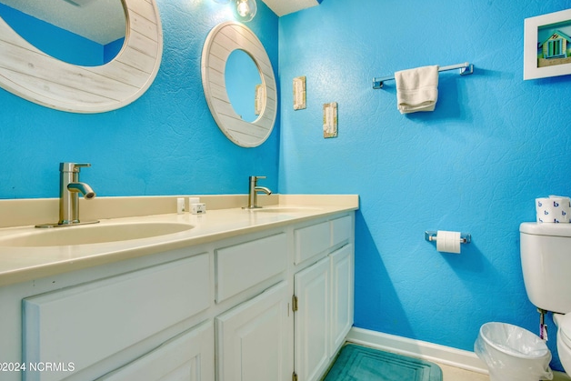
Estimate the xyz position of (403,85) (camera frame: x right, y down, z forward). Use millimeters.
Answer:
(651, -578, 1572)

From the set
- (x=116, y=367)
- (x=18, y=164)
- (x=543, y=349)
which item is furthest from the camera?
(x=543, y=349)

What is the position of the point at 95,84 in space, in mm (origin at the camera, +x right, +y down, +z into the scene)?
(-656, -366, 973)

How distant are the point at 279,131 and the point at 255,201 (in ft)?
2.09

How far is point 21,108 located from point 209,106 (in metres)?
0.75

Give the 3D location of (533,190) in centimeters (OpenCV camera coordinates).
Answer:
(120, 0, 138)

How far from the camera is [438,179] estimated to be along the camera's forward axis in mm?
1574

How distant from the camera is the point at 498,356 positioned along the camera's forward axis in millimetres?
1238

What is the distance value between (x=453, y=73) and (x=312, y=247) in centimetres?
122

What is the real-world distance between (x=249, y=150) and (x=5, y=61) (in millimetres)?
1127

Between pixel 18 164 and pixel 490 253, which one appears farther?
pixel 490 253

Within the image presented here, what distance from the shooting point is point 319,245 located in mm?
1285

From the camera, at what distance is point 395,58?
1682 millimetres

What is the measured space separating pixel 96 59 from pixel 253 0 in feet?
3.35

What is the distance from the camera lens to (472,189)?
1504 millimetres

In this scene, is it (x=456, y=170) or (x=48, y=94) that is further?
(x=456, y=170)

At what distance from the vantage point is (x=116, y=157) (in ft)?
3.47

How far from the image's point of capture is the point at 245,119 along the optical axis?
1.71m

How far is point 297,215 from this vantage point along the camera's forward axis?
3.85 feet

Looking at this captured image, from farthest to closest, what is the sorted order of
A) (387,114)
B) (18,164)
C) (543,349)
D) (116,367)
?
(387,114) > (543,349) > (18,164) > (116,367)

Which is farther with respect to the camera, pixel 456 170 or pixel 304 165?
pixel 304 165

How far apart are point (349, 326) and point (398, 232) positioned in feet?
2.08

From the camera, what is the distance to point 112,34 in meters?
1.02
